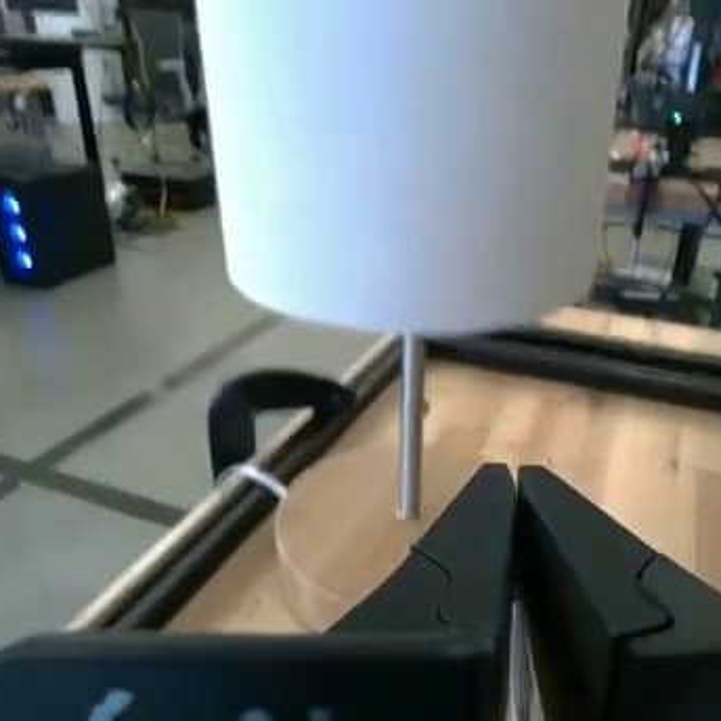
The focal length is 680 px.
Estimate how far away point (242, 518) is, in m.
0.390
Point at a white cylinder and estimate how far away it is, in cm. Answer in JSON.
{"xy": [411, 112], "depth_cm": 21.2}
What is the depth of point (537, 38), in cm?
21.3
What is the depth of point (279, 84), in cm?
21.5
